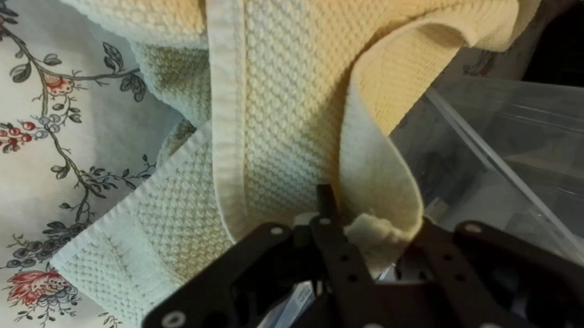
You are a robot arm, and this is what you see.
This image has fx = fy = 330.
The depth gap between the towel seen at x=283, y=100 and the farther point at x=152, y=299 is 4.0 cm.
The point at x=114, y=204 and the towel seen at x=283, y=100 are 14.3 cm apart.
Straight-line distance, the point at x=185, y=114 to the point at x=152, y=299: 10.2 cm.
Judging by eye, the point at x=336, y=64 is 13.7 cm from the camera.
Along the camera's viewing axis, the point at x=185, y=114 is 19.3 cm out.
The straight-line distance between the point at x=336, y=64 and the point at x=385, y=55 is 3.3 cm.
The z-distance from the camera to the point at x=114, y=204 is 21.2 cm.
